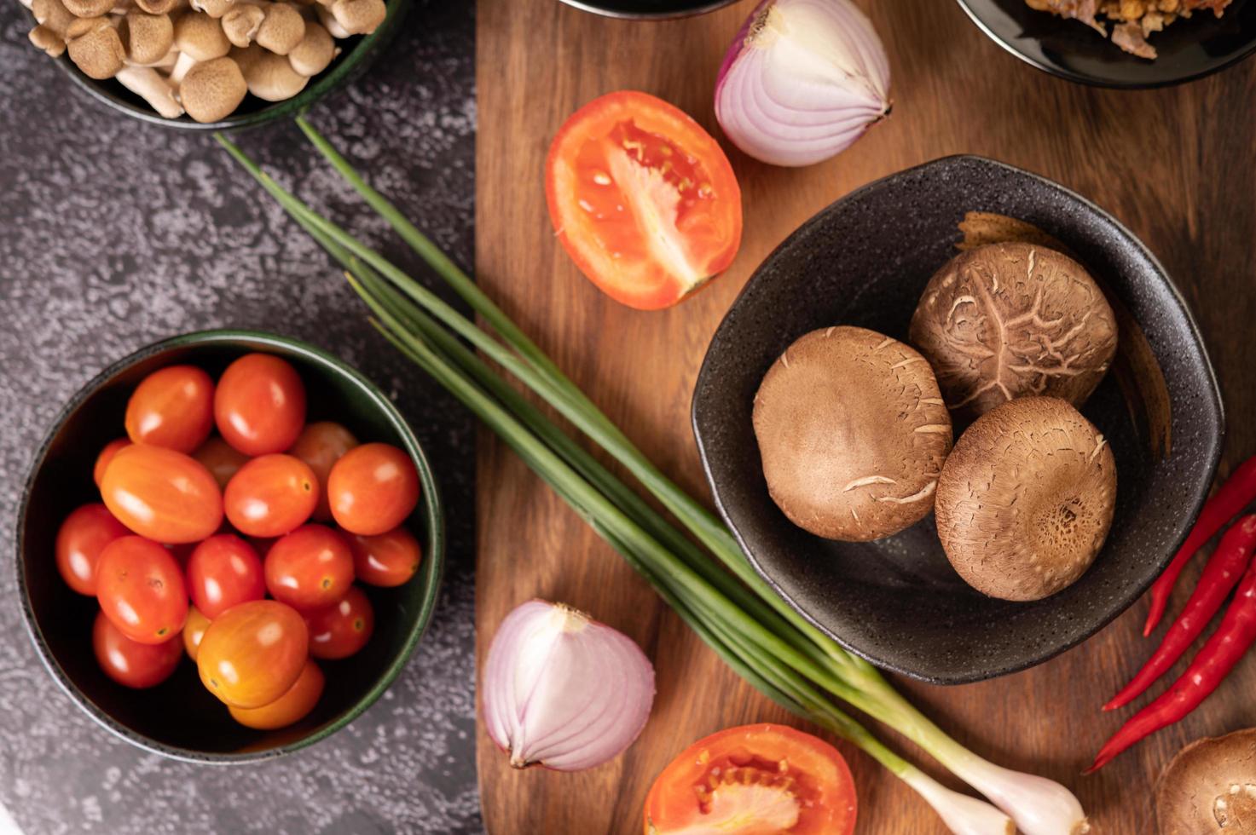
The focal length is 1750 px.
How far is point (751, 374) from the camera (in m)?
0.483
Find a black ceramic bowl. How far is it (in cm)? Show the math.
Position in the image: (882, 296)
Opposite edges: (863, 187), (1036, 662)
Span in the image = √((1036 - 863)² + (662 - 187)²) = 506 px
Actual span ≈ 13.7 cm
Distance = focal length × actual span / span in the image = 1750 × 13.7 / 506 = 47.4 cm
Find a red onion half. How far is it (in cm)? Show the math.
Position in the image: (564, 688)
Opposite edges: (489, 648), (640, 728)
Span in the image = √((640 - 489)² + (728 - 648)²) = 171 px
Actual span ≈ 4.9 cm
Distance = focal length × actual span / span in the image = 1750 × 4.9 / 171 = 50.1 cm
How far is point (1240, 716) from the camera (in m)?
0.496
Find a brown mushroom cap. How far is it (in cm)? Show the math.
Position in the image: (852, 434)
Opposite edges: (831, 328), (871, 538)
Span in the image = √((871 - 831)² + (538 - 328)²) = 214 px
Actual span ≈ 5.6 cm
Distance = focal length × actual span / span in the image = 1750 × 5.6 / 214 = 45.8 cm
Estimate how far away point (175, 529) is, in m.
0.488
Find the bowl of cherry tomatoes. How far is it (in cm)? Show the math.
Position in the image: (228, 545)
Opposite edges: (124, 737), (334, 357)
Span in the image = √((334 - 124)² + (737 - 357)²) = 434 px
Actual span ≈ 12.4 cm
Distance = focal length × actual span / span in the image = 1750 × 12.4 / 434 = 50.0 cm
